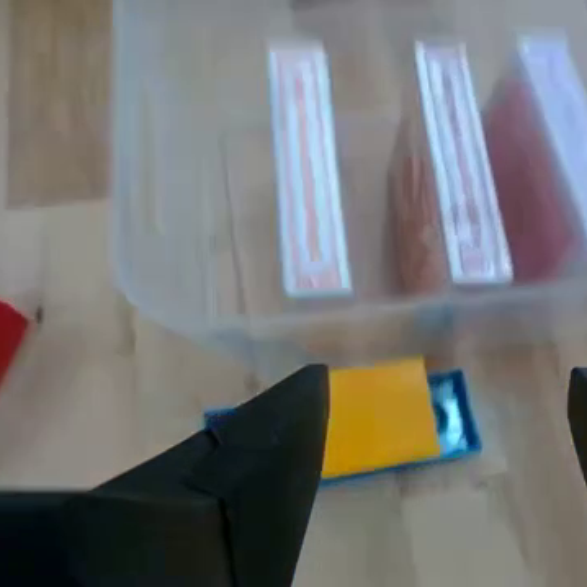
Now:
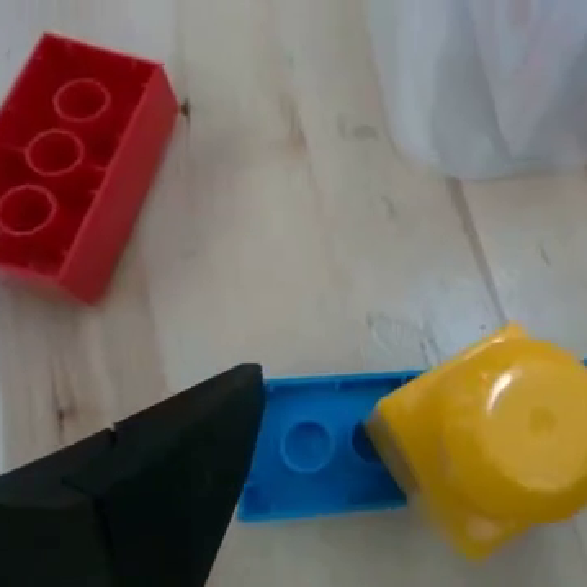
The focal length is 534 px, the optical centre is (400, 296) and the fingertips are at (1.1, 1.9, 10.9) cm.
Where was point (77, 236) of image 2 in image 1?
out of view
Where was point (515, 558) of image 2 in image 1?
out of view
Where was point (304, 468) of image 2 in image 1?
out of view
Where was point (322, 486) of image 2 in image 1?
out of view
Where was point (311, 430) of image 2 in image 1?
out of view
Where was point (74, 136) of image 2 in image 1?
out of view
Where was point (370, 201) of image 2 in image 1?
[181, 396]
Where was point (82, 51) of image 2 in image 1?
out of view
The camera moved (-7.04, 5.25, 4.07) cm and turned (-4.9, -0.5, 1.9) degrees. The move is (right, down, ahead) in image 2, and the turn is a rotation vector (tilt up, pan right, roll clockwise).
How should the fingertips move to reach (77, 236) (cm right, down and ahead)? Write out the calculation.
Match in image 1: out of view, so can't triangulate
Depth by eye ≈ 12.3 cm
Right of the camera = (x − centre x) × depth ÷ focal length = (77 − 400) × 12.3 ÷ 534 = -7.4 cm
Down from the camera = (y − centre y) × depth ÷ focal length = (236 − 296) × 12.3 ÷ 534 = -1.4 cm
From the fingertips = (right, down, depth) − fingertips = (-7.4, -1.4, 12.3) − (1.1, 1.9, 10.9) = (-8.5, -3.3, 1.4) cm
Between the fingers? no
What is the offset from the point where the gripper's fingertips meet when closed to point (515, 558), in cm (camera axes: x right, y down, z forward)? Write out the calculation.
Match in image 1: out of view, so can't triangulate
Depth by eye ≈ 13.6 cm
Right of the camera = (x − centre x) × depth ÷ focal length = (515 − 400) × 13.6 ÷ 534 = 2.9 cm
Down from the camera = (y − centre y) × depth ÷ focal length = (558 − 296) × 13.6 ÷ 534 = 6.7 cm
From the fingertips = (right, down, depth) − fingertips = (2.9, 6.7, 13.6) − (1.1, 1.9, 10.9) = (1.8, 4.8, 2.7) cm
Between the fingers? no
